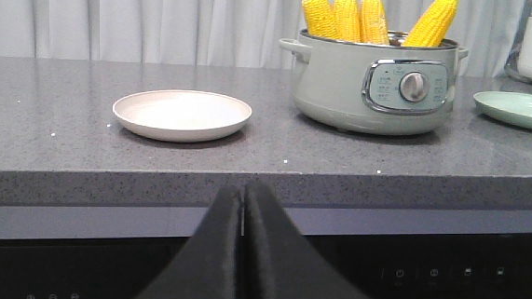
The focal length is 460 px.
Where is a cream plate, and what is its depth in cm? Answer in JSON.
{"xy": [165, 115], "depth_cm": 68.3}
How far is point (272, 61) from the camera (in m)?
1.14
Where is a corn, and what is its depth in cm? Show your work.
Position in the image: (429, 33)
Edges: (425, 11), (448, 28)
Span in the image = √((448 - 425)² + (28 - 11)²) = 29 px
Physical span ≈ 4.4 cm
Depth = focal length · physical span / span in the image = 460 · 4.4 / 29 = 69.8 cm
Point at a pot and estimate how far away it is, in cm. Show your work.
Position in the image: (391, 88)
Edges: (293, 81), (455, 84)
Span in the image = √((455 - 293)² + (84 - 81)²) = 162 px
Physical span ≈ 22.9 cm
Depth = focal length · physical span / span in the image = 460 · 22.9 / 162 = 65.0 cm
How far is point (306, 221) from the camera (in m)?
0.56
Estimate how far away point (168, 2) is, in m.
1.07
